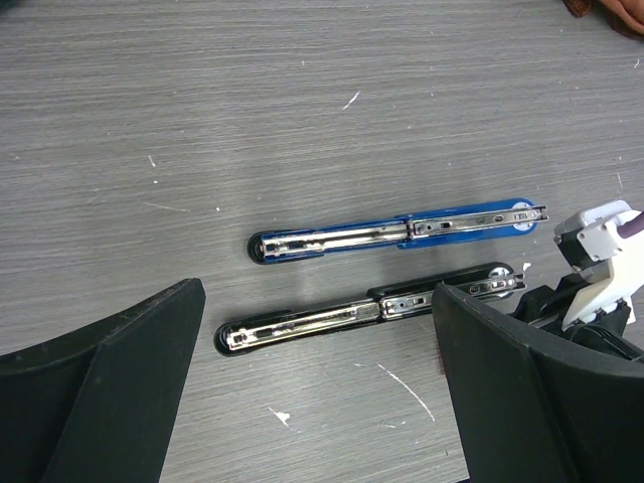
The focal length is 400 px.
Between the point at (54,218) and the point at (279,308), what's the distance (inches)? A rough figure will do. 8 inches
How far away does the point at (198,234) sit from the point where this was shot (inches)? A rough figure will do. 13 inches
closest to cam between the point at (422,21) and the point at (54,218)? The point at (54,218)
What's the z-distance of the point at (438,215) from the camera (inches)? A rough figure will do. 14 inches
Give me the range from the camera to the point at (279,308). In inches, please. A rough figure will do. 14 inches
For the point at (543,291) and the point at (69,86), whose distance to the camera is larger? The point at (69,86)
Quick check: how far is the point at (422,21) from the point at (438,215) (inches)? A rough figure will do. 8 inches
